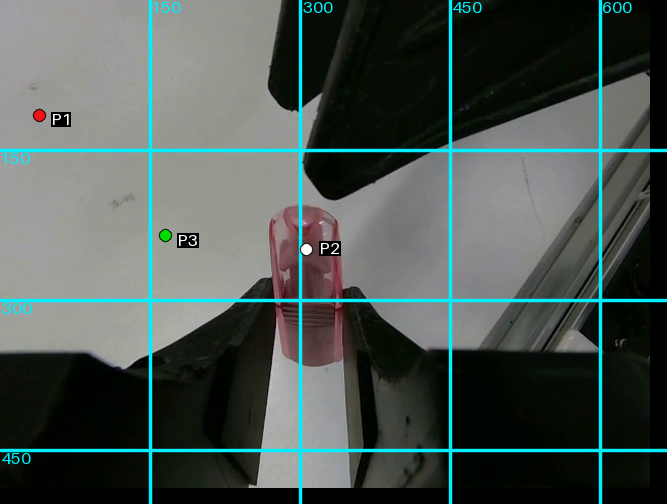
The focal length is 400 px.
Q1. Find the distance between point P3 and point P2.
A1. ~0.332 meters

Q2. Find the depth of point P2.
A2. ~0.121 meters

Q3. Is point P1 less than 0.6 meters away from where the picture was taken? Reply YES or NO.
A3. YES

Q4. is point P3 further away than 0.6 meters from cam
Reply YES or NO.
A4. NO

